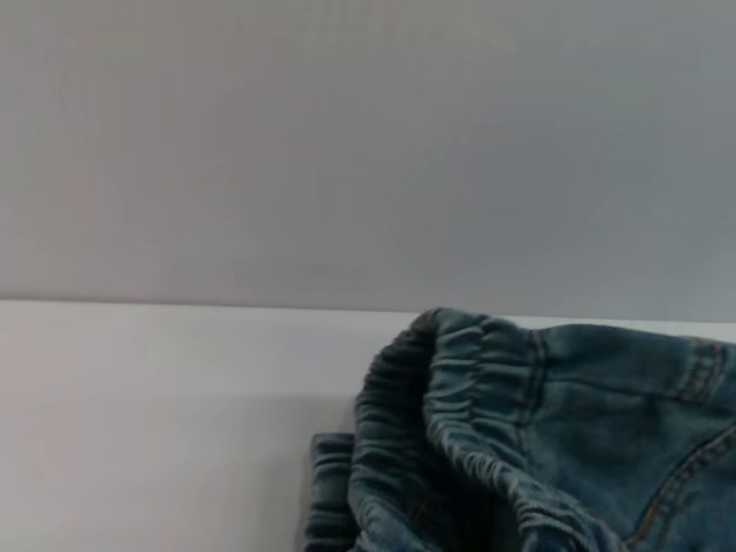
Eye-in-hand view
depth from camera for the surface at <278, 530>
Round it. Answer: 25 cm
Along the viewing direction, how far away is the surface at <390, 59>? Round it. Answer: 27 cm
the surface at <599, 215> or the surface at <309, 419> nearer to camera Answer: The surface at <309, 419>
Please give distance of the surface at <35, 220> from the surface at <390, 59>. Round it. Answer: 17 cm
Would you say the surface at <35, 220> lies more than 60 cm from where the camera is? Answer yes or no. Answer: No
